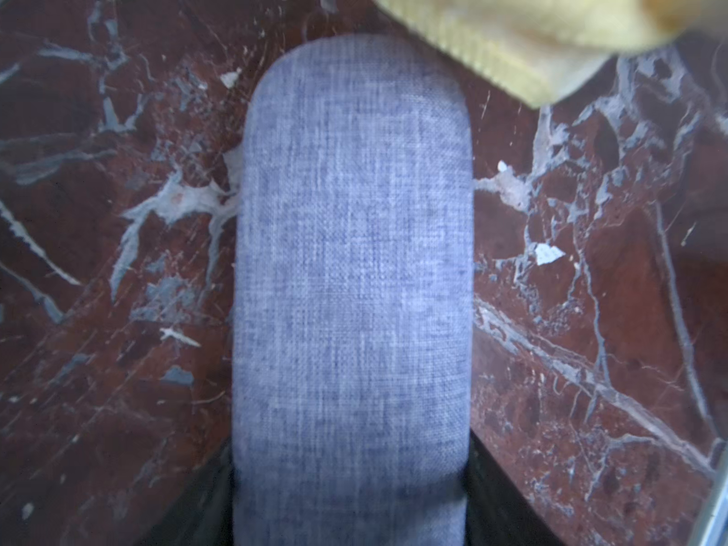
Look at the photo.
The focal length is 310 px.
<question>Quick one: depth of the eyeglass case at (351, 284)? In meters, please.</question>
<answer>0.069</answer>
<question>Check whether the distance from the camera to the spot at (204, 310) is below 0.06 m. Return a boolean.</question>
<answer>false</answer>
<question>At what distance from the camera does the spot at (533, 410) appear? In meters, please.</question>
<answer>0.139</answer>
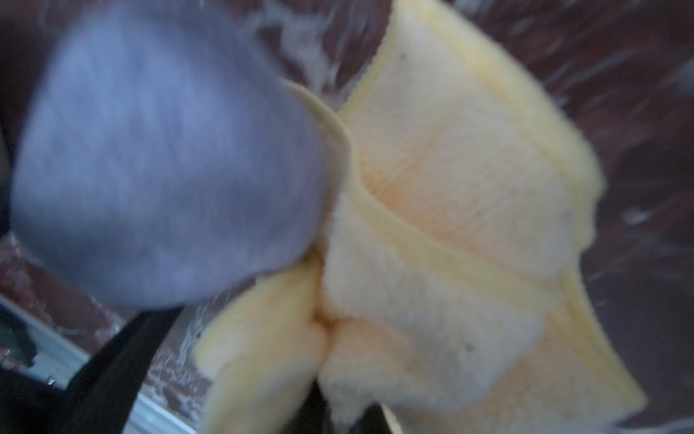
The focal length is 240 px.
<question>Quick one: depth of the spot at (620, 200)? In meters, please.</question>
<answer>0.064</answer>
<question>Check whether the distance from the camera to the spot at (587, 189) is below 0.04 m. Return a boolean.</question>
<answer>false</answer>
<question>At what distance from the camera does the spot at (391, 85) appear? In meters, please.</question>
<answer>0.071</answer>
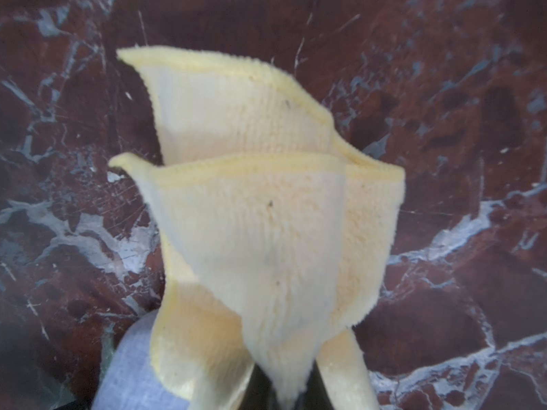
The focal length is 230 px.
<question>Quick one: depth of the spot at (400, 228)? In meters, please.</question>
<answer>0.113</answer>
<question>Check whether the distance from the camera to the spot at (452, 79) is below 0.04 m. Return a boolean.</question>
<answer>false</answer>
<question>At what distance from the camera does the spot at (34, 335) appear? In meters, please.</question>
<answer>0.149</answer>
